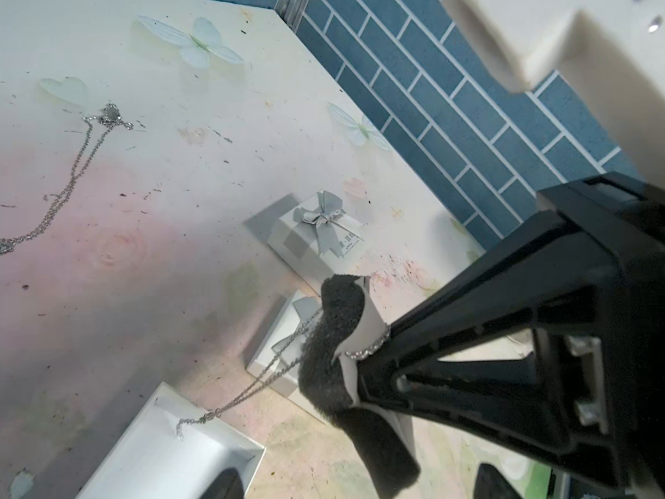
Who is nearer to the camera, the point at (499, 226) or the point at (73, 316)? the point at (73, 316)
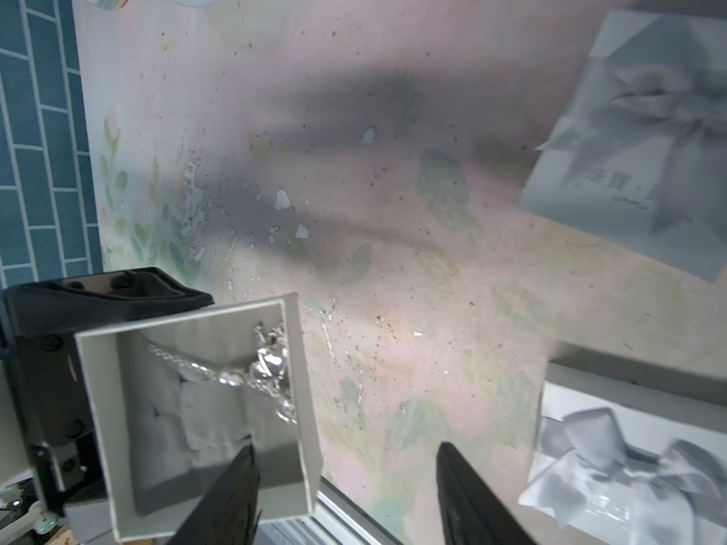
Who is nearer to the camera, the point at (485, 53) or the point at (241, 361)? the point at (241, 361)
